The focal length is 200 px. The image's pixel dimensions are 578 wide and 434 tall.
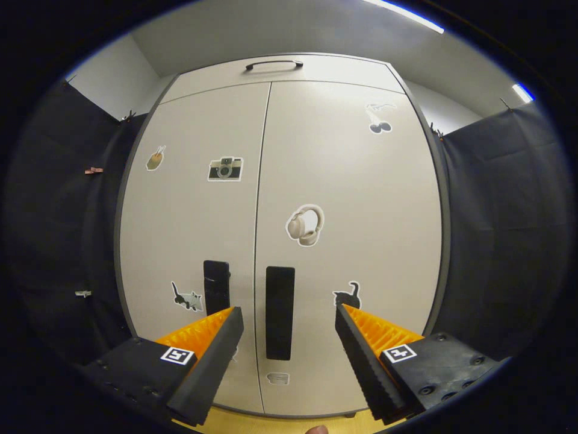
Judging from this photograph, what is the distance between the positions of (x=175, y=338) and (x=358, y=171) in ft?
0.95

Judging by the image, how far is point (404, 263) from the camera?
22.8 centimetres

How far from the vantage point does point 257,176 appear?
0.26 meters

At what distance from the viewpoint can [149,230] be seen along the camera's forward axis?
0.900 ft

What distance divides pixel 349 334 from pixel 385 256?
157 mm

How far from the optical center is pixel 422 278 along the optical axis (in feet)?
0.73

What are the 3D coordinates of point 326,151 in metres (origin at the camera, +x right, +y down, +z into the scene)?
(0.055, -0.108, 0.264)

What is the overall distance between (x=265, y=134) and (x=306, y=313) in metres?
0.30

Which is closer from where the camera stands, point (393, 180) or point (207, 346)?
point (207, 346)

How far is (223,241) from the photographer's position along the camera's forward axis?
0.815 ft

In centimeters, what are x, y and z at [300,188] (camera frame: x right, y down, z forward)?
(1.5, -4.2, 25.5)

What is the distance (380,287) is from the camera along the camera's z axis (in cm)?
22.4

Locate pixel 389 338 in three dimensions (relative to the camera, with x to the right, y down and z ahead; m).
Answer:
(0.062, 0.083, 0.083)

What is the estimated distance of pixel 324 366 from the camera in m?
0.20

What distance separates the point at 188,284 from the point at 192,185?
0.565 ft

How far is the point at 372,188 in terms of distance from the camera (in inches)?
9.83

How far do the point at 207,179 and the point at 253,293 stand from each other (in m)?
0.20

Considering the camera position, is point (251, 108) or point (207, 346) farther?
point (251, 108)

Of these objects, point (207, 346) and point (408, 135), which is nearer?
point (207, 346)

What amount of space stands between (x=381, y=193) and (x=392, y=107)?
218 millimetres

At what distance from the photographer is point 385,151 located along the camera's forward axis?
260 mm
